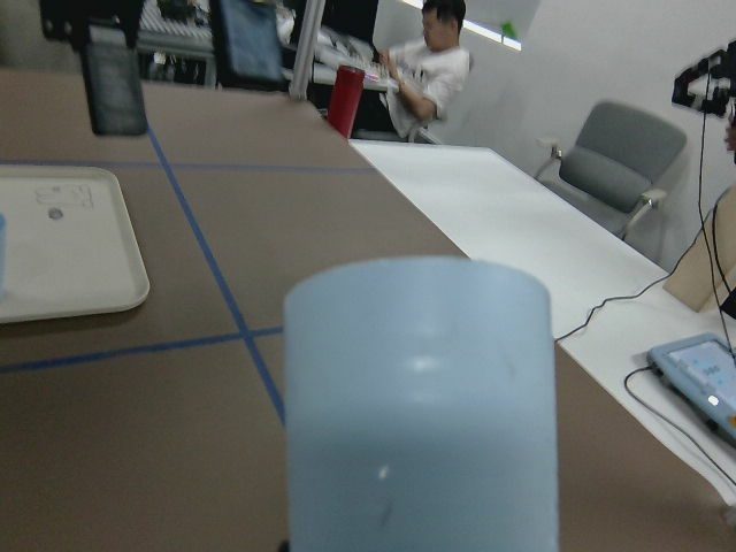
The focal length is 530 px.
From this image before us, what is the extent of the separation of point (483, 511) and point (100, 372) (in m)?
0.464

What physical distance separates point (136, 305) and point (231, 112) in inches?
25.85

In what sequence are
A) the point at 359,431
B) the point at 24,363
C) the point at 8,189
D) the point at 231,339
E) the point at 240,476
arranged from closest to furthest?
the point at 359,431 → the point at 240,476 → the point at 24,363 → the point at 231,339 → the point at 8,189

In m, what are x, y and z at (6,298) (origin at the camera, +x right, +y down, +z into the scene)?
(-0.358, 0.024, 0.523)

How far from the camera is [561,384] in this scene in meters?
0.644

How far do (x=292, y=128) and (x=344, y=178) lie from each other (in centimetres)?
22.3

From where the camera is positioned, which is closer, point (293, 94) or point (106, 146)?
point (106, 146)

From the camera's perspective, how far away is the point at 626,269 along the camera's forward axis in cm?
122.4

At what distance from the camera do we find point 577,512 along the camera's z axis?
1.618 ft

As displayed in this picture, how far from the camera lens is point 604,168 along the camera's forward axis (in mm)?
2450

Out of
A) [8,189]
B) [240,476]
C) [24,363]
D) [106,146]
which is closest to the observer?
[240,476]

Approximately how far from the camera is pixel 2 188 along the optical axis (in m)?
0.672

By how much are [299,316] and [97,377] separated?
0.427 meters

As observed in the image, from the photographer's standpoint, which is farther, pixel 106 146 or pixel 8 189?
pixel 106 146

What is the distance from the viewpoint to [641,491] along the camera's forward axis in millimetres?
535

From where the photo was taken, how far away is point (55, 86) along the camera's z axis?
979mm

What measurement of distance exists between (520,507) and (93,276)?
58.3 cm

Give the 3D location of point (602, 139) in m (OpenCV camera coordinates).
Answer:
(1.084, -0.627, 2.477)

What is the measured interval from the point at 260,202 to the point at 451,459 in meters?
0.751

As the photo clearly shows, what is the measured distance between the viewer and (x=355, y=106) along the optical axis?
122.0 centimetres

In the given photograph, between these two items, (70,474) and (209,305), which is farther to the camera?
(209,305)

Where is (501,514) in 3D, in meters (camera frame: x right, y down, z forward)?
(0.026, 0.047, 0.105)

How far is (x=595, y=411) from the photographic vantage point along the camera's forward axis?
61.8 cm
